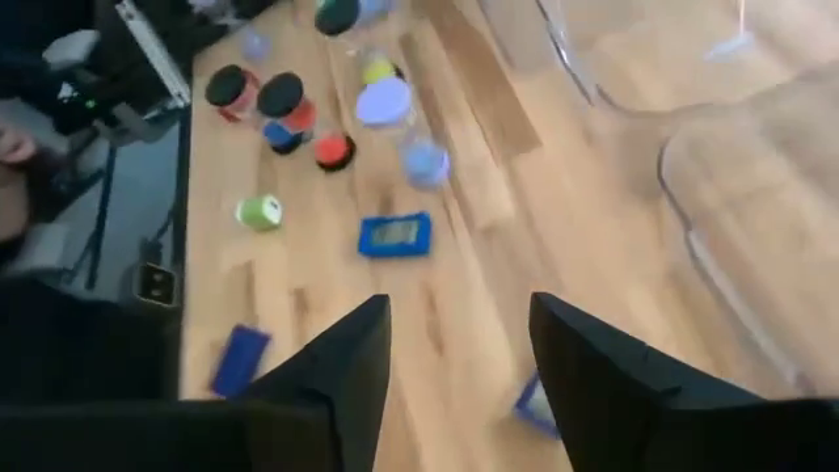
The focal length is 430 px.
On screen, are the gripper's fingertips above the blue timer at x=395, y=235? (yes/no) no
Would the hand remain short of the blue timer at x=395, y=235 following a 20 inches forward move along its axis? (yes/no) no
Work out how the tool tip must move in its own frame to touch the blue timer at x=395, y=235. left 1.6 inches, down 2.9 inches, forward 9.9 inches
